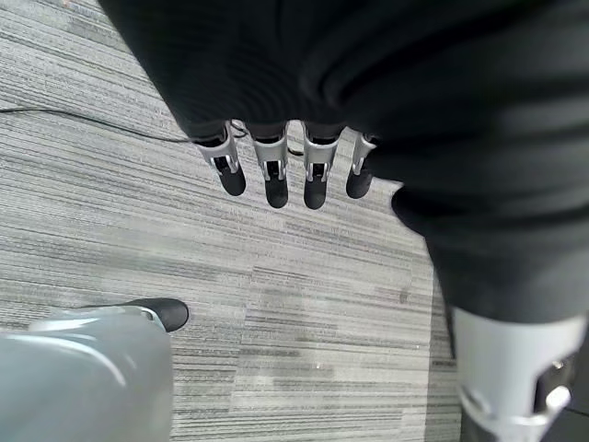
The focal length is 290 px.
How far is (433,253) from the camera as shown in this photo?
6.8cm

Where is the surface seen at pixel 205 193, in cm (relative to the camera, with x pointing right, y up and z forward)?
(-19.8, 9.3, 59.3)

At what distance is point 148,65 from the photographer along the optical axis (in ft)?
0.22

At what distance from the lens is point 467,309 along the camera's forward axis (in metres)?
0.07

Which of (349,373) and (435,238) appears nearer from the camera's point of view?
(435,238)

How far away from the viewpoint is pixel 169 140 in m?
0.58

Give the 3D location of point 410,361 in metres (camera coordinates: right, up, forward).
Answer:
(0.312, -0.346, 0.803)

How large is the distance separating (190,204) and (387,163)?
1.873 ft

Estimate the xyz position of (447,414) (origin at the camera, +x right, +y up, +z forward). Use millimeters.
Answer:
(448, -535, 864)

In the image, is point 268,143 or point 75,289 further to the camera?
point 75,289

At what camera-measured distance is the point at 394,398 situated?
76.4 cm

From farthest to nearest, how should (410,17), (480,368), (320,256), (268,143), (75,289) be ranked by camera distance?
(320,256)
(75,289)
(268,143)
(480,368)
(410,17)

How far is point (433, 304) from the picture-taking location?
2.837 ft

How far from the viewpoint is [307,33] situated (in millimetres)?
55

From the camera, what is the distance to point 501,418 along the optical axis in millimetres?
73

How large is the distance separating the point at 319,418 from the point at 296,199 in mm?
513

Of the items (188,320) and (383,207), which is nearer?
(188,320)

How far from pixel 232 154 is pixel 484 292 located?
11.9cm

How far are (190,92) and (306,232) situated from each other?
60.9 cm

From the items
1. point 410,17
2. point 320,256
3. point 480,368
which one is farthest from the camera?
point 320,256

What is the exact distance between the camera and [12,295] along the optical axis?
0.46 meters

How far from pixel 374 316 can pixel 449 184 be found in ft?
2.46

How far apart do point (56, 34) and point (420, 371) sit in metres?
1.14
